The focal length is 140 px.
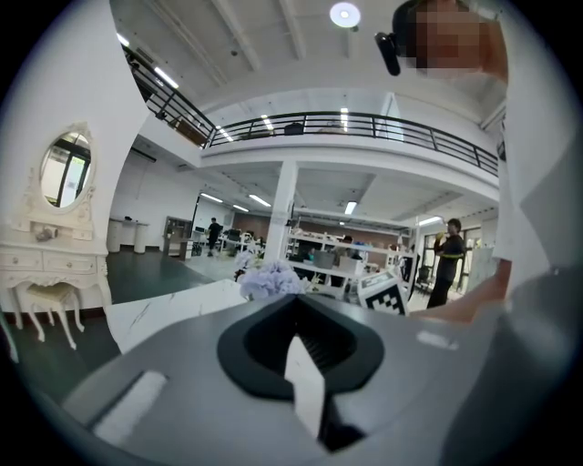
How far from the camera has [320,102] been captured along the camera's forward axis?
4.148 m

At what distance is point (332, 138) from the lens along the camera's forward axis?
1.985 meters

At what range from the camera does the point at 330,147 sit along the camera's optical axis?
2050 mm

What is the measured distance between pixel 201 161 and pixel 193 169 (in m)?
0.602

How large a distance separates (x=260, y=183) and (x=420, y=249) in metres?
8.146

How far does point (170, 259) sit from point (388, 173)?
17.512 feet

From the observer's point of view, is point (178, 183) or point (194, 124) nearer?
point (194, 124)

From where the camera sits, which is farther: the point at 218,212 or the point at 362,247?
the point at 218,212

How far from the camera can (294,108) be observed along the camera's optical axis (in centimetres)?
466.2

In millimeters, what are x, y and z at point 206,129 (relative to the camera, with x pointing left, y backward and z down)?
(2379, -2884, -2718)

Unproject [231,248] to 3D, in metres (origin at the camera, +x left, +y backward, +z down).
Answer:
(2.897, -6.084, 0.936)

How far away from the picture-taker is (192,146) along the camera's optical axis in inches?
100.30

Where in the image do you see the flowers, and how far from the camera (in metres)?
(271, 280), 0.211 metres

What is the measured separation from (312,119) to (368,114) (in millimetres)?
1203

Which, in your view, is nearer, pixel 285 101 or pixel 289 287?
pixel 289 287

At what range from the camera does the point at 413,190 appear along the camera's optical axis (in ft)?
8.441

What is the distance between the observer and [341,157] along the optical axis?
1.999 m

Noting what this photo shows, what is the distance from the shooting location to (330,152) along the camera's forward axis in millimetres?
2043
